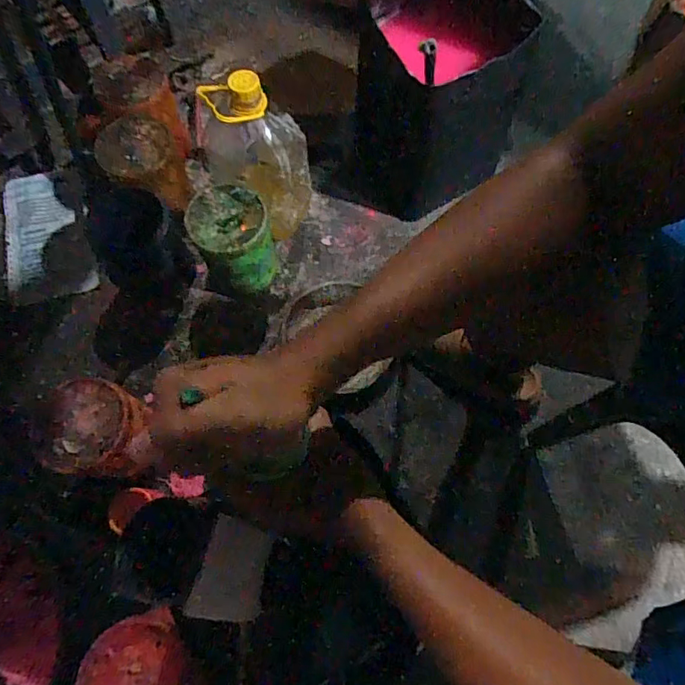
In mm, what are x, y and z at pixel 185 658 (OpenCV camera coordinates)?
(-196, 394, 632)

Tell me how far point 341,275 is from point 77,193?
21.56 inches

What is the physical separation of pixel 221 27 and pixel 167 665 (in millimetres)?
1116

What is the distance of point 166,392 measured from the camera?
865 millimetres

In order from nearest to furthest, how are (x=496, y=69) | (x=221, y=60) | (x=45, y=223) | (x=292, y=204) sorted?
1. (x=496, y=69)
2. (x=292, y=204)
3. (x=45, y=223)
4. (x=221, y=60)

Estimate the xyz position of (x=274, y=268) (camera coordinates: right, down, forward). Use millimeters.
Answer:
(-129, -141, 929)

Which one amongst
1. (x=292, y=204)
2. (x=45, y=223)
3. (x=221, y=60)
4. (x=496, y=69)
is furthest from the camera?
(x=221, y=60)

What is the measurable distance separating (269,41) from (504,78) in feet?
1.84

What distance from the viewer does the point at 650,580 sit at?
30.86 inches

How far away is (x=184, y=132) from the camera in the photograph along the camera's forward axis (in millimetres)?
928

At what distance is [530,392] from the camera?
0.82m

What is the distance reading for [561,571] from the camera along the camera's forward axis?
0.81 m

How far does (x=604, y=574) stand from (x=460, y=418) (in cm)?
32.4

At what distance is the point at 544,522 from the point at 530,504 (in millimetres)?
36

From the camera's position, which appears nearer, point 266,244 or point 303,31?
point 266,244

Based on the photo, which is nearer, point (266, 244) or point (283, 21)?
point (266, 244)

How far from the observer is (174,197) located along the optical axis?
0.85 m

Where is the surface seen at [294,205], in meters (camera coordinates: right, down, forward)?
(-0.086, -0.245, 0.875)

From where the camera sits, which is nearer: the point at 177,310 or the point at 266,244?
the point at 266,244

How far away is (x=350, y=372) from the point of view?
88.0 cm

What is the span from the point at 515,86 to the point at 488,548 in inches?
30.16

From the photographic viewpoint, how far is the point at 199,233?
77.0 cm

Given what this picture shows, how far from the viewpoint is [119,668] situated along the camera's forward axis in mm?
590
